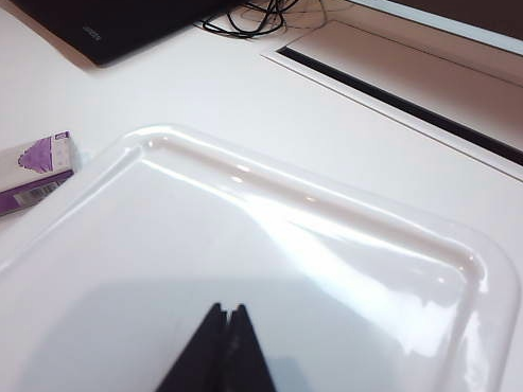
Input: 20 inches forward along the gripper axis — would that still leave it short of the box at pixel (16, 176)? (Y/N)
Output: N
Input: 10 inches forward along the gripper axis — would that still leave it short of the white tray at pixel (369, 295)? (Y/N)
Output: N
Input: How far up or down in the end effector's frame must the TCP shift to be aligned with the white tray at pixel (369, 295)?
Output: 5.9 inches down
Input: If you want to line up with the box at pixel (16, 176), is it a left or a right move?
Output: left
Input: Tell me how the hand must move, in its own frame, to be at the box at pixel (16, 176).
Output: 7.6 inches left, 5.3 inches down and 9.1 inches forward
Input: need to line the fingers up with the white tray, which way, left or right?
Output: right
